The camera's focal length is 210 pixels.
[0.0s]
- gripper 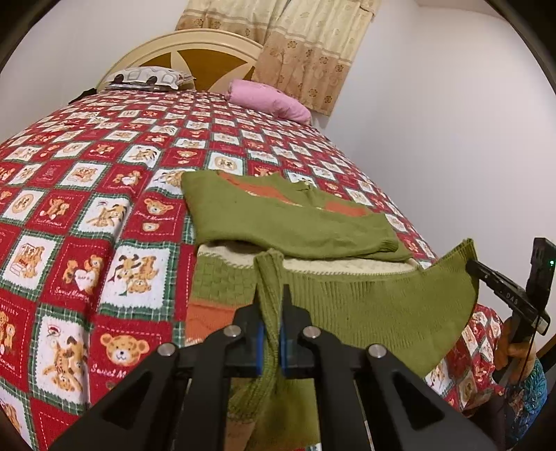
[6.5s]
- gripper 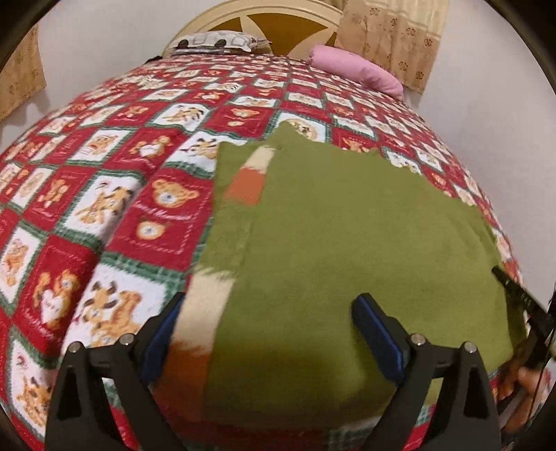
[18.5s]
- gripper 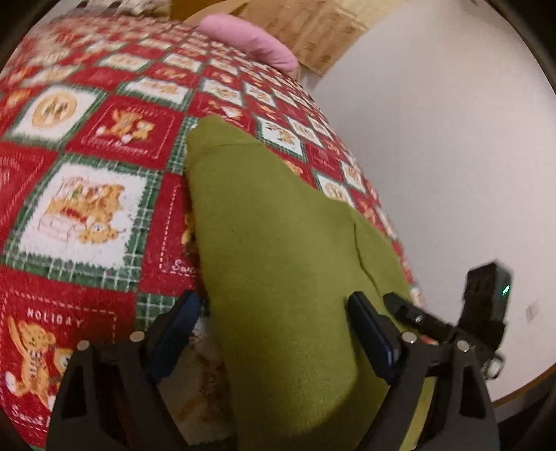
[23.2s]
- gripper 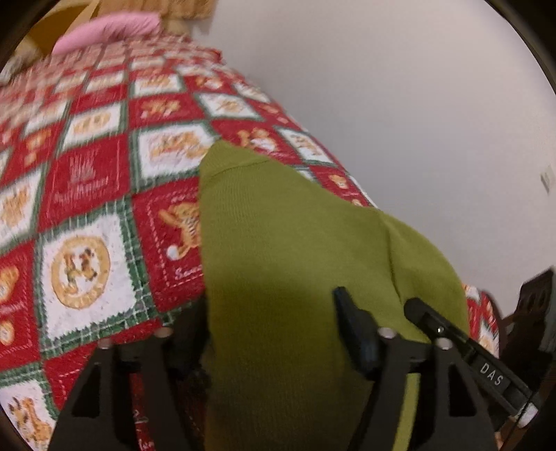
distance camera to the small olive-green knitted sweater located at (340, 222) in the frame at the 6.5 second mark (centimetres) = 15
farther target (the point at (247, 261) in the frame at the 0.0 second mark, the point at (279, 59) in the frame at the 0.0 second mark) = point at (279, 59) in the frame at the 0.0 second mark
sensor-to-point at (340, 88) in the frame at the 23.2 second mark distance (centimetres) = 94
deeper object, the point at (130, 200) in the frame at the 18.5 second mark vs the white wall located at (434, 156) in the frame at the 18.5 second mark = white wall located at (434, 156) in the frame at the 18.5 second mark
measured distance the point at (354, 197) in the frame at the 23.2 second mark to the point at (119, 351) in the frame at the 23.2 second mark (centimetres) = 29
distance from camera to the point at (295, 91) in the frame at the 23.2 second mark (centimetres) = 120
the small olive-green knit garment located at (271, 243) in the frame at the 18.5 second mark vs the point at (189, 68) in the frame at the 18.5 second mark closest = small olive-green knit garment located at (271, 243) in the frame at the 18.5 second mark
